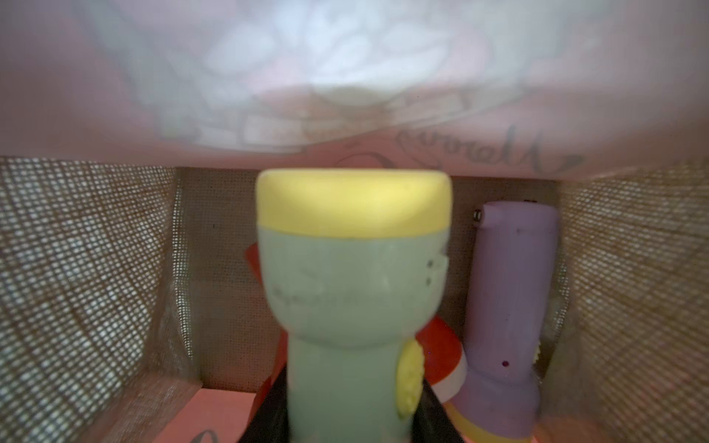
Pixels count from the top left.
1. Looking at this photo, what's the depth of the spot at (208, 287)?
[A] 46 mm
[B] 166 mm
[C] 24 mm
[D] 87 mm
B
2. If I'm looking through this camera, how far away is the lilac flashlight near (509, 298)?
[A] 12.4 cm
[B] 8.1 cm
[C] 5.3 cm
A
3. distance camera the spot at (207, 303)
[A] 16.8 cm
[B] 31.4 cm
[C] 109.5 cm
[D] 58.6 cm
A
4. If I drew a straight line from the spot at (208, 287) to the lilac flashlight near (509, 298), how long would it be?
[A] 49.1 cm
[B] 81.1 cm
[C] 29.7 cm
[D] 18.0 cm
D
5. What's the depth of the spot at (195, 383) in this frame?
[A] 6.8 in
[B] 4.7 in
A
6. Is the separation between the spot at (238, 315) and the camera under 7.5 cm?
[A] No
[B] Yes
A
